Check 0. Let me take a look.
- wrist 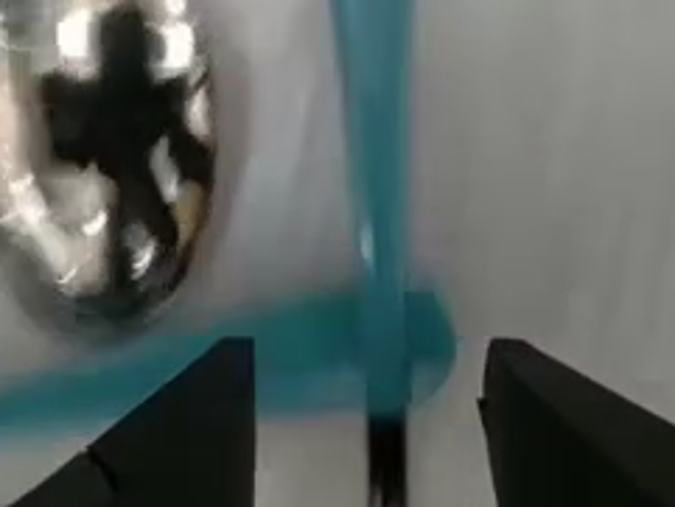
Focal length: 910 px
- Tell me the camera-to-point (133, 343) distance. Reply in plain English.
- In camera coordinates, point (133, 343) has a depth of 116 millimetres.
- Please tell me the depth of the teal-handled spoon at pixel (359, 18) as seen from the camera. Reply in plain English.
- From the viewpoint of this photo, the teal-handled spoon at pixel (359, 18) is 110 millimetres away.
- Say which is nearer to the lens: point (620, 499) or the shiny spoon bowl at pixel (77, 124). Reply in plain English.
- The nearer to the camera, of point (620, 499) and the shiny spoon bowl at pixel (77, 124), is point (620, 499).
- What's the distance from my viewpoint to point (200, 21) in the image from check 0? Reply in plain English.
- Seen from the camera, point (200, 21) in the image from check 0 lies at a depth of 110 millimetres.
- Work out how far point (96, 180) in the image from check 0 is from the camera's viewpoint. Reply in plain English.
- The z-distance from the camera to point (96, 180) in the image from check 0 is 110 millimetres.
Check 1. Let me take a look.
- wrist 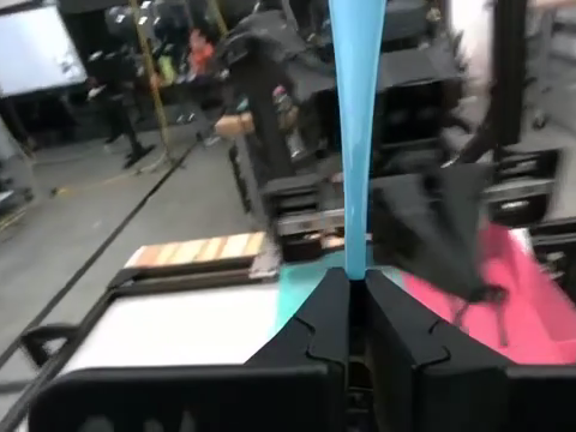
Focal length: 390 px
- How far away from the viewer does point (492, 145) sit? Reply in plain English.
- Point (492, 145) is at a depth of 553 millimetres.
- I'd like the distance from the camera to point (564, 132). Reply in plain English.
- Point (564, 132) sits 2977 millimetres from the camera.
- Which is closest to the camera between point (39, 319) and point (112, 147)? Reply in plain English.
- From the camera's viewpoint, the closer of point (39, 319) and point (112, 147) is point (39, 319).
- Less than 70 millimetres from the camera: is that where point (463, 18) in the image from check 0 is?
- no
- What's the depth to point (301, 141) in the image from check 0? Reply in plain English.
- The camera is separated from point (301, 141) in the image from check 0 by 112 millimetres.
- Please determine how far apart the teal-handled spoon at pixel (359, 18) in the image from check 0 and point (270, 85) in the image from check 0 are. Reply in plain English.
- The distance separating the teal-handled spoon at pixel (359, 18) in the image from check 0 and point (270, 85) in the image from check 0 is roughly 14 millimetres.
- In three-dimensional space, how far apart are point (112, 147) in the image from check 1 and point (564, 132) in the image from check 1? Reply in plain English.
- Straight-line distance, point (112, 147) in the image from check 1 to point (564, 132) in the image from check 1: 5053 millimetres.
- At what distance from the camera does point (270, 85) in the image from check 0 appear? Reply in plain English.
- The camera is separated from point (270, 85) in the image from check 0 by 111 millimetres.
